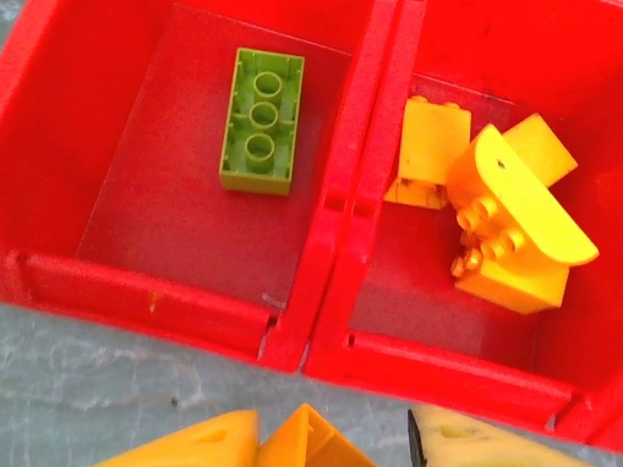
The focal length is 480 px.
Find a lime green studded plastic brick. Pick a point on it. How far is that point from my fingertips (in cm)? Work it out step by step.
Where the fingertips would meet: at (344, 432), depth ~ 9.4 cm
Lime green studded plastic brick: at (258, 152), depth ~ 22.6 cm
Ahead = object depth - fingertip depth = 22.6 - 9.4 = 13.2 cm
Right of the fingertips ~ -3.8 cm
Down from the fingertips ~ -8.3 cm
Total distance = sqrt(ahead**2 + right**2 + down**2) = sqrt(13.2**2 + (-3.8)**2 + (-8.3)**2) = 16.0 cm
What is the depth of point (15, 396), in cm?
20.1
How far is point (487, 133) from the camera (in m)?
0.184
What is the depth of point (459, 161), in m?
0.196
